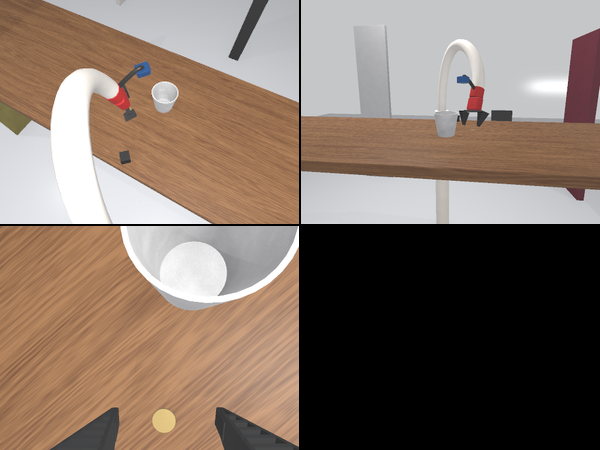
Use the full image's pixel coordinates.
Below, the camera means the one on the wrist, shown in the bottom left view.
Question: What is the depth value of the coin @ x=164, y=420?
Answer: 17.9cm

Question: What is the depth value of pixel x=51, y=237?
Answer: 20.3cm

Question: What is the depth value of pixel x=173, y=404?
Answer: 18.1cm

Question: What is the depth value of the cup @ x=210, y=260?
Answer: 18.3cm

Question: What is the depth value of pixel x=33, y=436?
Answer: 19.0cm

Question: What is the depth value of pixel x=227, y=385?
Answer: 17.8cm

